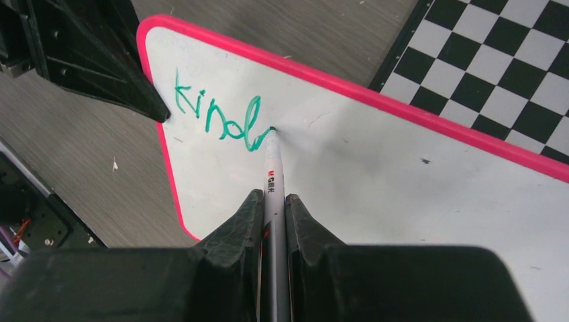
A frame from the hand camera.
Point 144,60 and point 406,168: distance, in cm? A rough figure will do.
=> roughly 18 cm
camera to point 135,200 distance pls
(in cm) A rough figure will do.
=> 42 cm.
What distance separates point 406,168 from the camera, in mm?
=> 162 mm from the camera.
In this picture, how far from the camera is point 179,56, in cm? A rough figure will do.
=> Around 18 cm.
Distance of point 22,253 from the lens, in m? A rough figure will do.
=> I'd say 0.44 m.
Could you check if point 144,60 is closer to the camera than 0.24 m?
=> Yep
